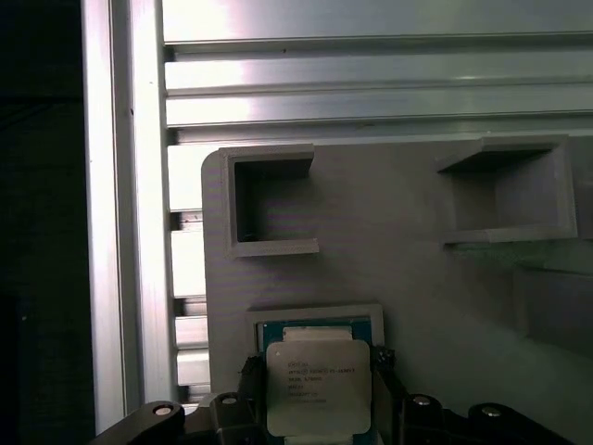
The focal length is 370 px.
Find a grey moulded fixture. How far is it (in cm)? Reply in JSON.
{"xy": [258, 173], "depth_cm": 15.2}
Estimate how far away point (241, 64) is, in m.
0.175
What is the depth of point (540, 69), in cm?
18.1
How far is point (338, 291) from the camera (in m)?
0.166
